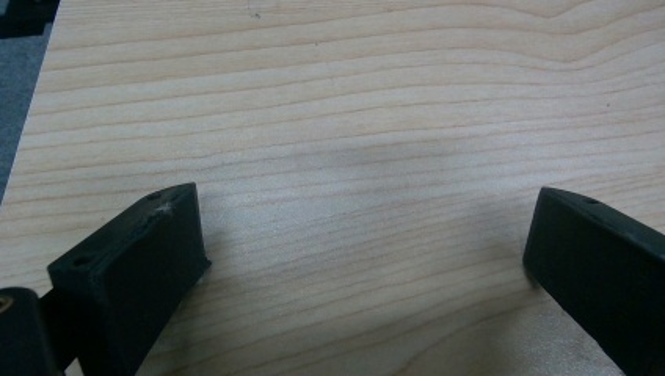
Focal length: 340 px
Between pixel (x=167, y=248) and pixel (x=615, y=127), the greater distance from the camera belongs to pixel (x=615, y=127).
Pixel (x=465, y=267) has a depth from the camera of 11 centimetres.
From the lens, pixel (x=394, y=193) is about 12 centimetres away.
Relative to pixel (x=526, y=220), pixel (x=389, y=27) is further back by 3 centimetres.
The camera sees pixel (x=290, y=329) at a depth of 10 centimetres.
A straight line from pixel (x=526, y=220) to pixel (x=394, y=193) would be 5 centimetres long.
